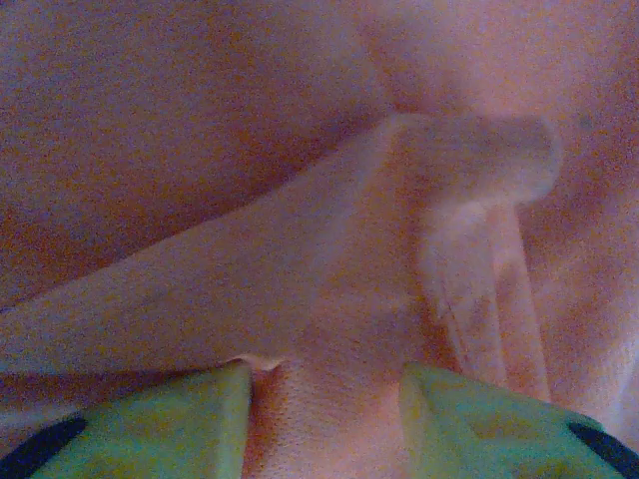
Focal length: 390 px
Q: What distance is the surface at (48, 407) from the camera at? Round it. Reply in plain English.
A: I'd estimate 7 centimeters.
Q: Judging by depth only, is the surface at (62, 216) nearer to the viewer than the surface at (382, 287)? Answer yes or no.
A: yes
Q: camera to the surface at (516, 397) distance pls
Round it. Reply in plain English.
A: 7 centimeters from the camera.
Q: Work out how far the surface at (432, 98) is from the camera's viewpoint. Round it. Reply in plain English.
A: Close to 8 centimeters.
